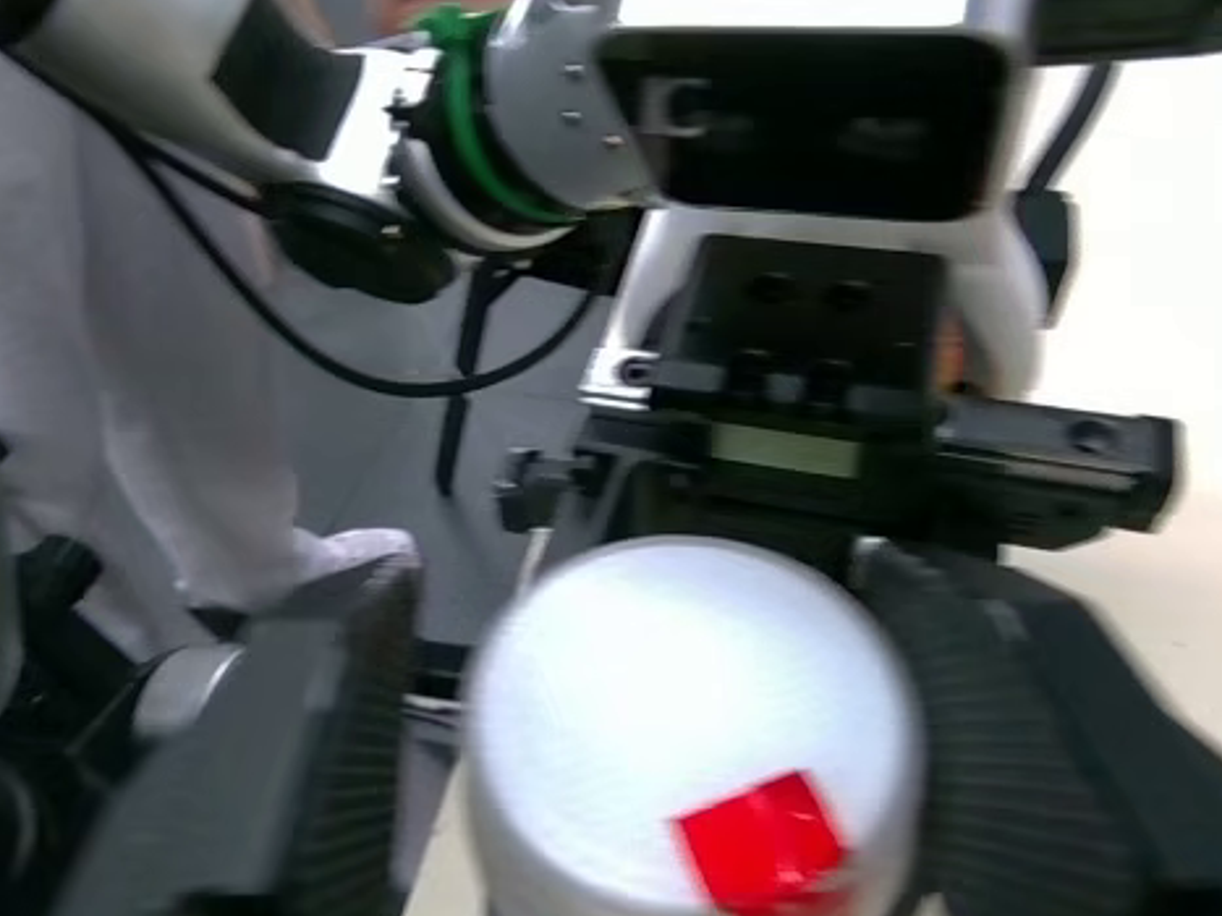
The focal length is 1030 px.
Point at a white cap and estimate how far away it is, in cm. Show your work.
Pixel: (697, 739)
Edges: (467, 782), (919, 782)
Size in the image = 919 - 467 = 452 px
Real size ~ 3.6 cm
Depth = focal length * real size / size in the image = 1030 * 3.6 / 452 = 8.2 cm
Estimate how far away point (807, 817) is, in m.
0.076
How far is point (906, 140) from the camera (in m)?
0.107
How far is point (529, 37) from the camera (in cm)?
25.1
